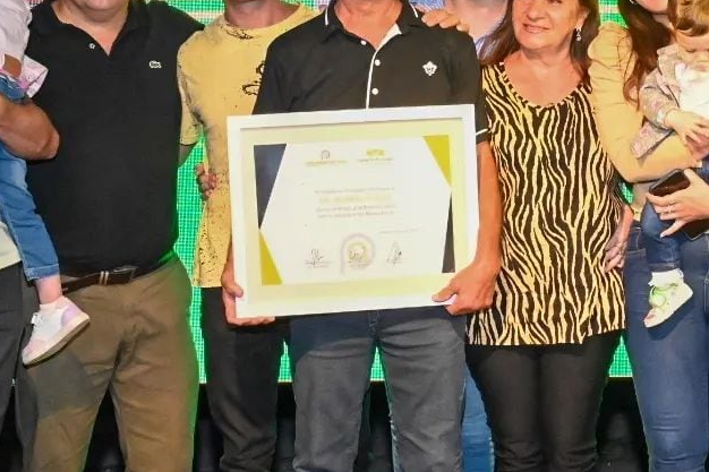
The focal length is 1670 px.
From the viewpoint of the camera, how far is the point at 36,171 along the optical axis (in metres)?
4.12

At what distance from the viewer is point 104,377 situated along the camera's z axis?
424cm

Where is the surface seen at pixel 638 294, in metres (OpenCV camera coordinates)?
(0.67, 0.14, 3.88)

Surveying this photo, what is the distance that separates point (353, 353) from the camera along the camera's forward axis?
12.9ft

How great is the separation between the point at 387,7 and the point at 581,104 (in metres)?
0.51

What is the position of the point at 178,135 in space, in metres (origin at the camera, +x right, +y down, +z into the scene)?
(-0.44, -0.25, 4.25)

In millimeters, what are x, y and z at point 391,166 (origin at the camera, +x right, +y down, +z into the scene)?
(85, -159, 3846)

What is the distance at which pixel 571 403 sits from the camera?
156 inches

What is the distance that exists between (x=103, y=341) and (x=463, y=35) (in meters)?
1.17

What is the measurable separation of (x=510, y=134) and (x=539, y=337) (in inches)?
19.3

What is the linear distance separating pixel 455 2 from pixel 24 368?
1.42 metres

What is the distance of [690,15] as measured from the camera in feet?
12.2

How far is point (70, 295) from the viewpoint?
13.7 ft

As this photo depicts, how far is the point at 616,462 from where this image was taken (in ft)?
24.1

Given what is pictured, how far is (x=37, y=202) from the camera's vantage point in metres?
4.14

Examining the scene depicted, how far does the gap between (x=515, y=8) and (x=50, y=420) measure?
5.02 feet

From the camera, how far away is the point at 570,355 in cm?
393

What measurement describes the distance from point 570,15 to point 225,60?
2.86 ft
